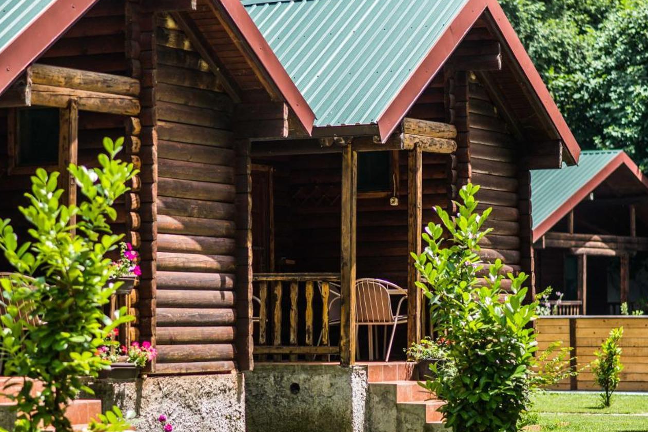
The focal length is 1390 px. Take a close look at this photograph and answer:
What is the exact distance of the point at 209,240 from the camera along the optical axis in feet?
54.7

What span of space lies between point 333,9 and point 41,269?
24.4 feet

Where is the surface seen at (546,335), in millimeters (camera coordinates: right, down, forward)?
(4785, 2586, 30125)

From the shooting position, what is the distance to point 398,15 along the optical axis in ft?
66.1

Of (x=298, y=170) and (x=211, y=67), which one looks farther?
(x=298, y=170)

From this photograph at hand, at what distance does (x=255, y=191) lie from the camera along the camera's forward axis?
2126cm

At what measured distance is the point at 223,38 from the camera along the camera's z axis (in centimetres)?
1634

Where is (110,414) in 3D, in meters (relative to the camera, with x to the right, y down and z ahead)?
(-1.67, 1.56, 10.88)

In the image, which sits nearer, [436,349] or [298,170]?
[436,349]

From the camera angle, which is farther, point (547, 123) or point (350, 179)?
point (547, 123)

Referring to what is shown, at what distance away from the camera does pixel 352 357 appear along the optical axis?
59.5 feet

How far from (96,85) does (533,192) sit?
18.9 m

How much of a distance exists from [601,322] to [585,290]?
592 cm

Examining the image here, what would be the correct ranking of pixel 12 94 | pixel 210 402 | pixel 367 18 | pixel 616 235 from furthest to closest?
pixel 616 235
pixel 367 18
pixel 210 402
pixel 12 94

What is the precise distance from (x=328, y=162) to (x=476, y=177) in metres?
2.30

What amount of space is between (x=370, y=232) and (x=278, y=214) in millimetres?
1521

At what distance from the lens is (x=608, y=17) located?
132 feet

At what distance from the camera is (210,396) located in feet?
53.9

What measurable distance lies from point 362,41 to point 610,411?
329 inches

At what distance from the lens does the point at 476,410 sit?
14.9 metres

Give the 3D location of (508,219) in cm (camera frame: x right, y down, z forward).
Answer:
(292, 6, 2216)

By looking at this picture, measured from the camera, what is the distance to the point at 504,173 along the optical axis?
22.0m

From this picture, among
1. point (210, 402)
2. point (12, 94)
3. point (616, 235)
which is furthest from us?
point (616, 235)
